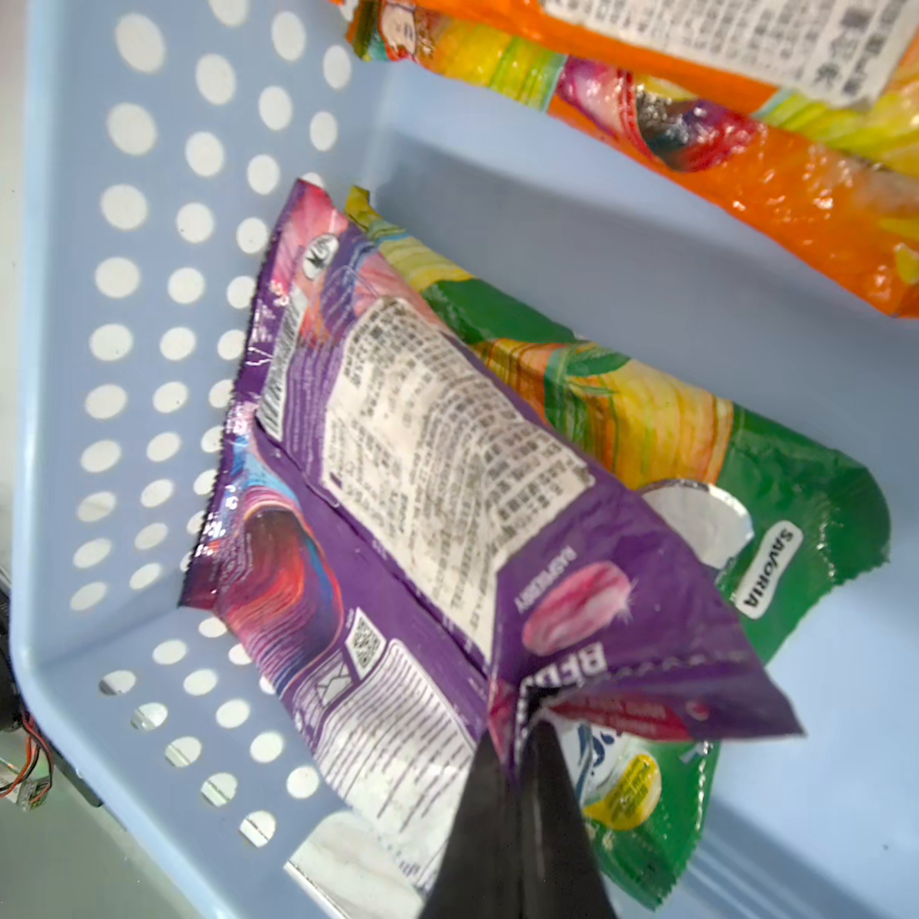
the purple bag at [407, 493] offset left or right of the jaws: left by 24 mm
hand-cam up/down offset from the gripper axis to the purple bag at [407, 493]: up by 33 mm
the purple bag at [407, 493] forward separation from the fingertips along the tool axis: 32 mm
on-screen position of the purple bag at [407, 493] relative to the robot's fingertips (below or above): above
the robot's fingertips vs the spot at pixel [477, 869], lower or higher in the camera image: higher
